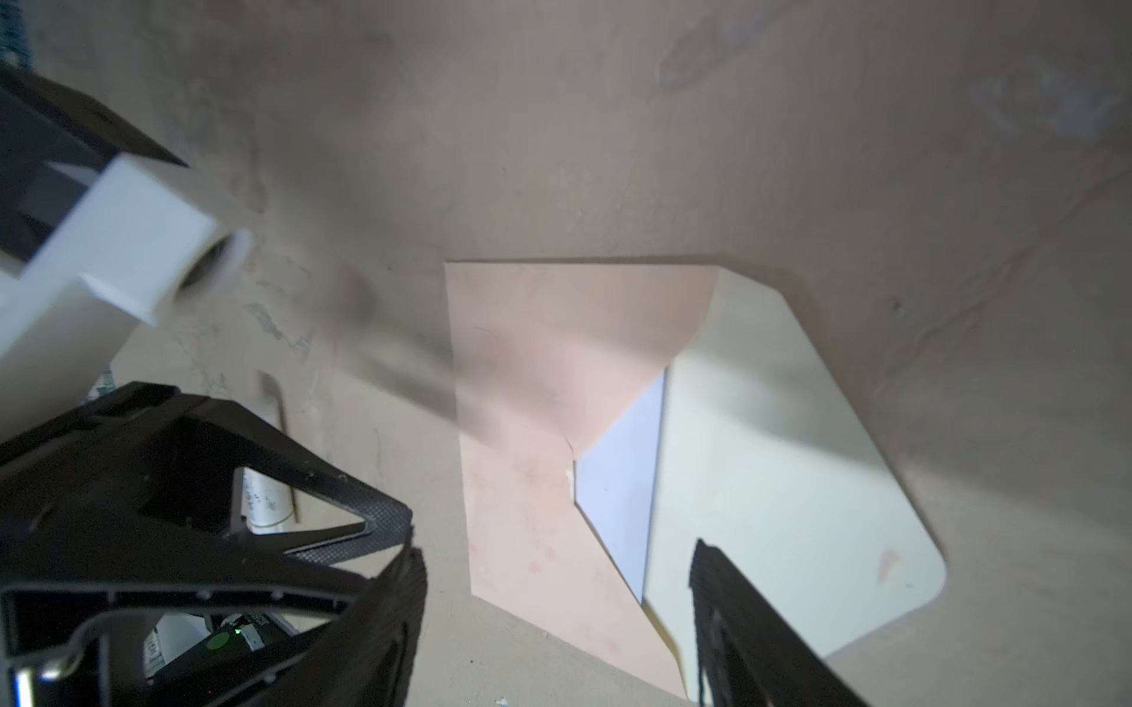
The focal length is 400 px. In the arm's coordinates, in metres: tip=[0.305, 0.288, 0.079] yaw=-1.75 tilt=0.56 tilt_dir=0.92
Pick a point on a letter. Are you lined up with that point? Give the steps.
Letter: at (619, 489)
Spot straight below the gripper: (638, 458)
Error right in the picture ≈ -0.007 m
Error up in the picture ≈ -0.014 m
Picture right, in the arm's axes = (cos(yaw), sin(yaw)) = (cos(-1.75), sin(-1.75)) = (-0.178, -0.984)
Picture up, in the arm's axes = (-sin(yaw), cos(yaw)) = (0.984, -0.178)
Move = error right · picture right + error up · picture up = -0.007 · (-0.178, -0.984) + (-0.014) · (0.984, -0.178) = (-0.013, 0.009) m
Goal = tip + move = (0.305, 0.288) + (-0.013, 0.009) = (0.292, 0.297) m
Length of the move = √((-0.013)² + 0.009²) = 0.016 m
Lined up (within 0.02 m)? 0.016 < 0.02, so yes
